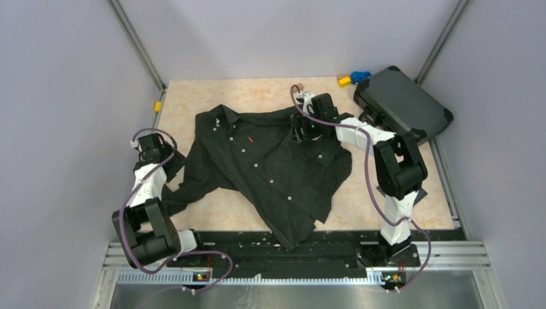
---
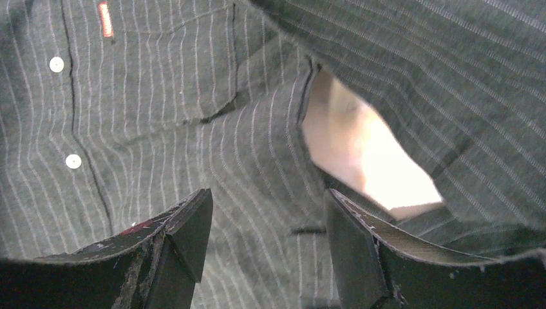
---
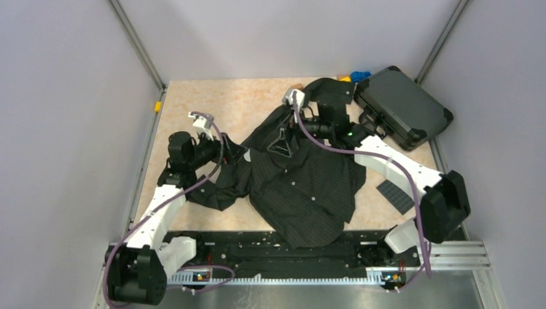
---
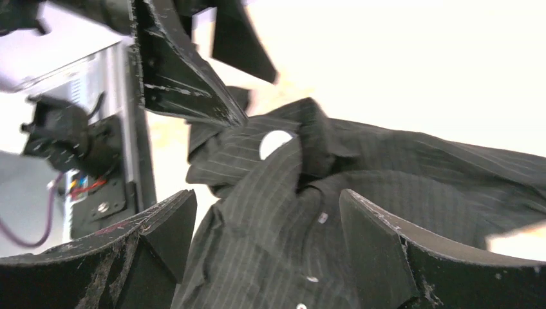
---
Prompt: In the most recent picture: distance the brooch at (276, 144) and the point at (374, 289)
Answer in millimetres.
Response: It's about 197 millimetres.

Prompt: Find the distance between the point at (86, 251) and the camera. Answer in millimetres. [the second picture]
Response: The camera is 71 millimetres from the point at (86, 251).

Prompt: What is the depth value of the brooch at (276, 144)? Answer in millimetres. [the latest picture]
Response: Estimated at 284 millimetres.

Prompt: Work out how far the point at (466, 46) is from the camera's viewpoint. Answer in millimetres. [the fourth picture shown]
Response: It's 433 millimetres away.

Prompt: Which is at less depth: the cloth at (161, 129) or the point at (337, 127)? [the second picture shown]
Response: The point at (337, 127), I think.

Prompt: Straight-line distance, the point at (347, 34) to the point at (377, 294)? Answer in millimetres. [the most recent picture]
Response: My estimate is 489 millimetres.

